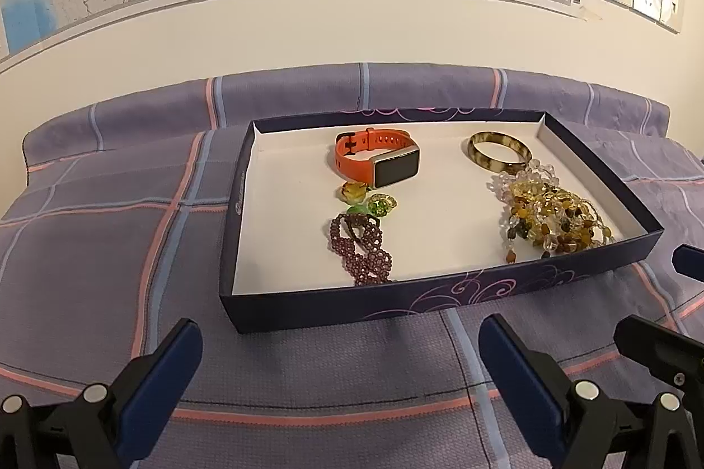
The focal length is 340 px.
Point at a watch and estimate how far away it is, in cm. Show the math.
Location: (397, 165)
Opposite edges: (334, 157), (419, 157)
Apparent size = 419 - 334 = 85 px
Physical size ≈ 6.3 cm
Distance from the camera = focal length * physical size / apparent size = 340 * 6.3 / 85 = 25.2 cm
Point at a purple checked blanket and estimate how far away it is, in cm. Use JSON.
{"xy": [360, 455], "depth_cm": 12.0}
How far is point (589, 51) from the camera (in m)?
0.350
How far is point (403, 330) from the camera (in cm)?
16.7
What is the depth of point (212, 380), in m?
0.144
